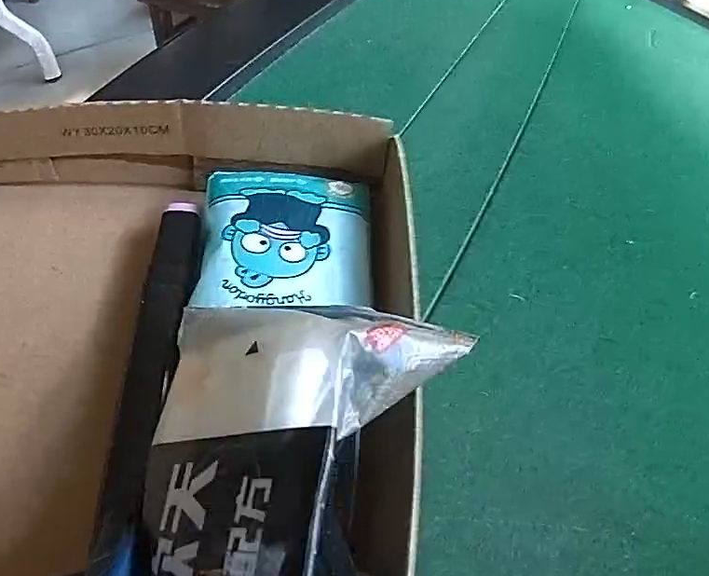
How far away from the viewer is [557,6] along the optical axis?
0.387 m

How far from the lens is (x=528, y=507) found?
15.5cm

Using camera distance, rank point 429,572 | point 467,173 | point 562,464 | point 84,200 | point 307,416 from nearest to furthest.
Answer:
point 307,416, point 429,572, point 562,464, point 84,200, point 467,173

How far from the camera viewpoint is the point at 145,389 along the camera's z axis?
142 mm

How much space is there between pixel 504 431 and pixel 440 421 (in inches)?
0.82

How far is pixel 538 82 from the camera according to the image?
0.302m

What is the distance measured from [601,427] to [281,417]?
122 mm

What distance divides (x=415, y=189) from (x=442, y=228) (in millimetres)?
23

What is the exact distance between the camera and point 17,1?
7.139ft

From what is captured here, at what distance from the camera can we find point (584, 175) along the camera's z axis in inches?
9.92

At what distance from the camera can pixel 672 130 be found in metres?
0.292

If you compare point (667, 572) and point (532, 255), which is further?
point (532, 255)

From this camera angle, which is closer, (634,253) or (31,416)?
(31,416)

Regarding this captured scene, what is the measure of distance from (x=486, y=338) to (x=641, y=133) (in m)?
0.183

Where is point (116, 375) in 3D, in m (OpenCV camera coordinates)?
(-0.070, 0.025, 0.158)

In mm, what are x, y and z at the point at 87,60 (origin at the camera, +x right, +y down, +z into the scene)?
(-883, -844, 1764)

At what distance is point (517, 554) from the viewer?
146 millimetres
